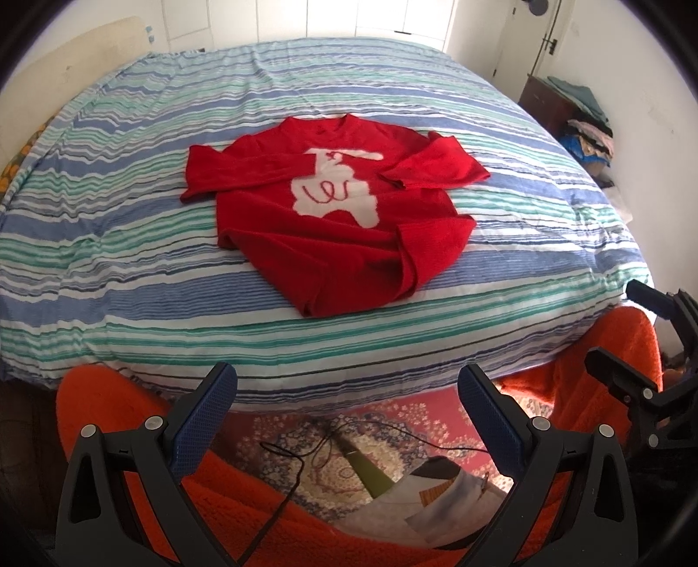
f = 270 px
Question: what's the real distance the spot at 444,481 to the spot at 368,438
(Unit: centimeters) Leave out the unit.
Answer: 50.2

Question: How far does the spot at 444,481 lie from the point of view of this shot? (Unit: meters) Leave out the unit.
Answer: 0.176

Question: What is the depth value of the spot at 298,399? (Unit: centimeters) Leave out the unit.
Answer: 24.3

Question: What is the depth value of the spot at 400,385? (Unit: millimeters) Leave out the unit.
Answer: 262

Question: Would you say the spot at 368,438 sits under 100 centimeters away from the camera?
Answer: Yes.

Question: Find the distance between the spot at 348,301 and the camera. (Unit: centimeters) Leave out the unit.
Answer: 28.2

